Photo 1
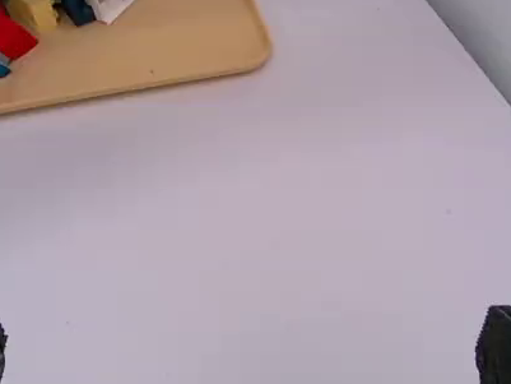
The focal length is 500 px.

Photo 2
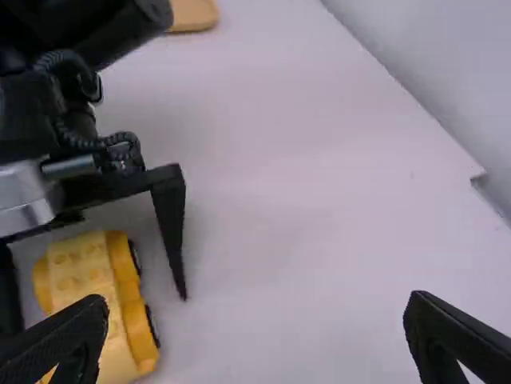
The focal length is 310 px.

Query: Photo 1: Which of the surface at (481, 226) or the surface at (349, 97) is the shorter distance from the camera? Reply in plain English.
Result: The surface at (481, 226) sits closer.
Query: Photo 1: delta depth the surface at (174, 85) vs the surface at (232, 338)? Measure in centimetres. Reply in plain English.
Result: 10.7 centimetres more distance.
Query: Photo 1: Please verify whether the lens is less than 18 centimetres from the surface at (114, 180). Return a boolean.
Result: False
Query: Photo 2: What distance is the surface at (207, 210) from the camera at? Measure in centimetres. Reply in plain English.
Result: Around 25.7 centimetres.
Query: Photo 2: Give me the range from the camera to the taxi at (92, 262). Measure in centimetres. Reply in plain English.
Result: It's 18.2 centimetres away.
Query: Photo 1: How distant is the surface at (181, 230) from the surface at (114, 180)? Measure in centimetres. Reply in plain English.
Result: It's about 6.7 centimetres.
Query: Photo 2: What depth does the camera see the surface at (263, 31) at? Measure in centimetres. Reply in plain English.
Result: It's roughly 42.9 centimetres from the lens.
